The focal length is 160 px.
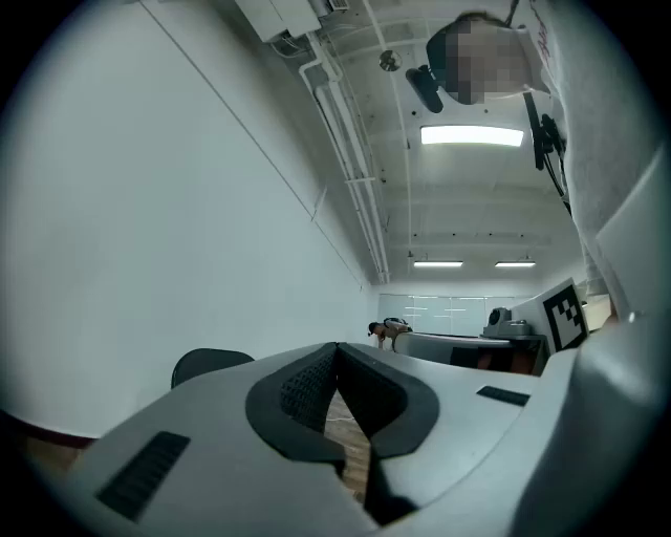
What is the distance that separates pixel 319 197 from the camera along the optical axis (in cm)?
185.8

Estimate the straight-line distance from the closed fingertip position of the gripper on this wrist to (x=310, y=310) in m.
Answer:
1.666

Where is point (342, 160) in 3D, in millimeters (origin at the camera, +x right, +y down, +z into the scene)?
(82, -1205, 1595)

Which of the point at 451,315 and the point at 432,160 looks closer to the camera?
the point at 432,160

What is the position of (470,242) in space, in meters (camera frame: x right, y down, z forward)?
(3.472, -0.621, 3.311)

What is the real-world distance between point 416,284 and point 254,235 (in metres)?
4.452

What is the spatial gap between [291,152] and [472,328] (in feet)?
17.328

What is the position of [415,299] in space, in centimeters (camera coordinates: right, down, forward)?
(228.4, 92.4, 414.5)

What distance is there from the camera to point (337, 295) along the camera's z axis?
2324 millimetres

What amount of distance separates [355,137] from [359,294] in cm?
281.3

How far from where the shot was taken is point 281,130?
117.2cm

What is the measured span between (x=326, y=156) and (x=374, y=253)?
2020mm

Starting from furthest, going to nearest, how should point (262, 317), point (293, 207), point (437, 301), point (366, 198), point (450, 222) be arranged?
1. point (437, 301)
2. point (450, 222)
3. point (366, 198)
4. point (293, 207)
5. point (262, 317)

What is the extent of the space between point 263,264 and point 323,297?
1.007 m

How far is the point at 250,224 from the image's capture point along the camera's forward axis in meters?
1.000

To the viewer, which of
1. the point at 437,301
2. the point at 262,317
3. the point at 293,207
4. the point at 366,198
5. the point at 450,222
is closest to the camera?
the point at 262,317

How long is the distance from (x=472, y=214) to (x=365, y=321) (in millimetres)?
3623

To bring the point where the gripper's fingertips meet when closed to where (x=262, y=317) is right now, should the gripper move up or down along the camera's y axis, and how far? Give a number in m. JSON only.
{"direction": "down", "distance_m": 0.326}

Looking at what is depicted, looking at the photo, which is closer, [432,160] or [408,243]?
[432,160]

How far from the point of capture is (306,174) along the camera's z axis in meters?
1.597

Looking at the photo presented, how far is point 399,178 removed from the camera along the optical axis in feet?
8.739

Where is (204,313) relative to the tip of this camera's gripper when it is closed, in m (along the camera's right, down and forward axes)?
(-0.725, 0.202, 0.598)

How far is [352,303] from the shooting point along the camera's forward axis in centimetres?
297.6

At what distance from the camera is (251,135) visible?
900 mm

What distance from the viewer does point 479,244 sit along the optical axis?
10.547 ft

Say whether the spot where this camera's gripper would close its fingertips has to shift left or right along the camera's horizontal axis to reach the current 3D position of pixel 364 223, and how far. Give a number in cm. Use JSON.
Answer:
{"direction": "right", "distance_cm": 46.3}

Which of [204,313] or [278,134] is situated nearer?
[204,313]
